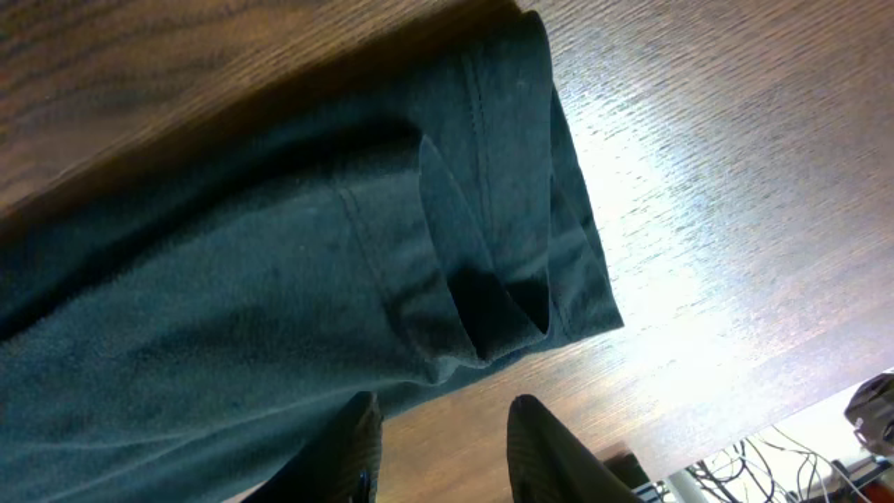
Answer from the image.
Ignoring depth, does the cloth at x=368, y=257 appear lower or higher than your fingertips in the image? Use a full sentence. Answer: The cloth at x=368, y=257 is higher in the image.
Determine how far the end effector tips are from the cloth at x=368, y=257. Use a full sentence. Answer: The Euclidean distance from the gripper fingertips to the cloth at x=368, y=257 is 7 cm.
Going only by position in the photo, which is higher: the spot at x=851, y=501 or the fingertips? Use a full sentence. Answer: In the photo, the fingertips appear higher than the spot at x=851, y=501.
